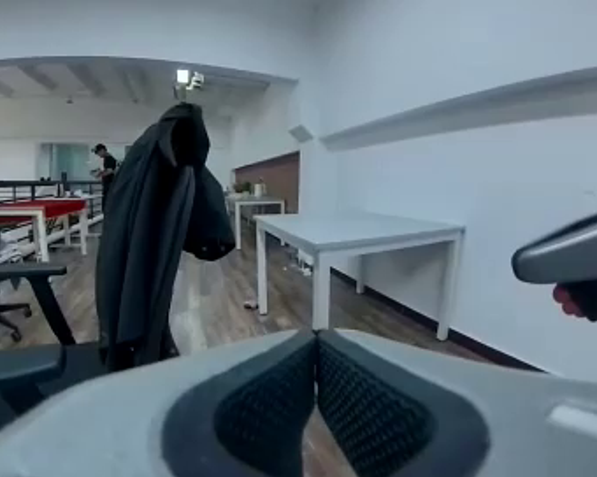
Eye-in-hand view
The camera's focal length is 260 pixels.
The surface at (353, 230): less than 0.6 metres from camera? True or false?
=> False
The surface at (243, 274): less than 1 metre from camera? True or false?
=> False
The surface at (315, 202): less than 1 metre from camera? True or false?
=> False
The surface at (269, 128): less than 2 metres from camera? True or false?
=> False
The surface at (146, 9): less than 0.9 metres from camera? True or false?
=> False
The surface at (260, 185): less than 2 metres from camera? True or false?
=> False
